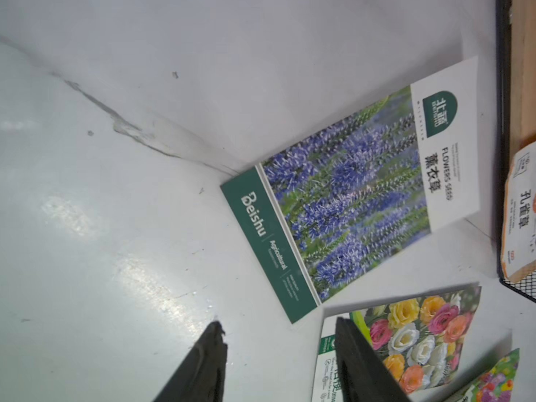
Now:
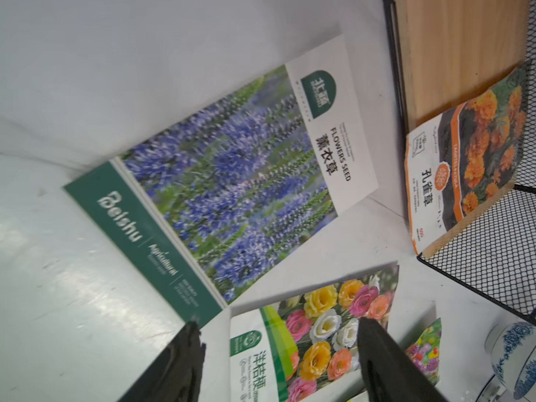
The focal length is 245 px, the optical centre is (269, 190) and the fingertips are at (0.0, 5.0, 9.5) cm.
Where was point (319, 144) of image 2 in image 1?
[427, 162]
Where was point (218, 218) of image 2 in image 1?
[326, 224]
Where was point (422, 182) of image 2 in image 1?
[520, 203]
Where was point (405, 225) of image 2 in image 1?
[492, 247]
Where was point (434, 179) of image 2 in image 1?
[532, 201]
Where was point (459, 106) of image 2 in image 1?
out of view
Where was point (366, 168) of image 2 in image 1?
[470, 189]
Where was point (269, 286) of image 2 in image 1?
[359, 292]
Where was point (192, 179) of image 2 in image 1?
[312, 187]
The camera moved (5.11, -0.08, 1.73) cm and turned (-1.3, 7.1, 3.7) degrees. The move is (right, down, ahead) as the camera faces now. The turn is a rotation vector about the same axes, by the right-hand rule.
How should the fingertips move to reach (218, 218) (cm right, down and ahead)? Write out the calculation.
In image 1: (326, 224)
Lens distortion: small
Corrected for the turn = (326, 224) rotated by (1.3, -7.1, -3.7) degrees = (296, 215)
Parallax in x = 296 - 218 = 78 px
Pixels from centre = 296 - 269 = 27 px
Depth = (focal length × move right - pixels from centre × move ahead) / parallax = (245 × 5.11 - 27 × 1.73) / 78 = (1251.95 - 46.71) / 78 = 1205.24 / 78 = 15.5 cm
Right of the camera = (x - centre x) × depth / focal length = (218 - 269) × 15.5 / 245 = -3.2 cm
Down from the camera = (y - centre y) × depth / focal length = (218 - 190) × 15.5 / 245 = 1.8 cm
From the fingertips = (right, down, depth) - fingertips = (-3.2, 1.8, 15.5) - (0.0, 5.0, 9.5) = (-3.2, -3.2, 6.0) cm
Between the fingers? no
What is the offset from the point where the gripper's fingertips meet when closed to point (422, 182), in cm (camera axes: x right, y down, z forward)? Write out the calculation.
In image 1: (520, 203)
Lens distortion: small
Corrected for the turn = (520, 203) rotated by (1.3, -7.1, -3.7) degrees = (465, 183)
Parallax in x = 465 - 422 = 43 px
Pixels from centre = 465 - 269 = 196 px
Depth = (focal length × move right - pixels from centre × move ahead) / parallax = (245 × 5.11 - 196 × 1.73) / 43 = (1251.95 - 339.08) / 43 = 912.87 / 43 = 21.2 cm
Right of the camera = (x - centre x) × depth / focal length = (422 - 269) × 21.2 / 245 = 13.2 cm
Down from the camera = (y - centre y) × depth / focal length = (182 - 190) × 21.2 / 245 = -0.7 cm
From the fingertips = (right, down, depth) - fingertips = (13.2, -0.7, 21.2) - (0.0, 5.0, 9.5) = (13.2, -5.7, 11.7) cm
Between the fingers? no
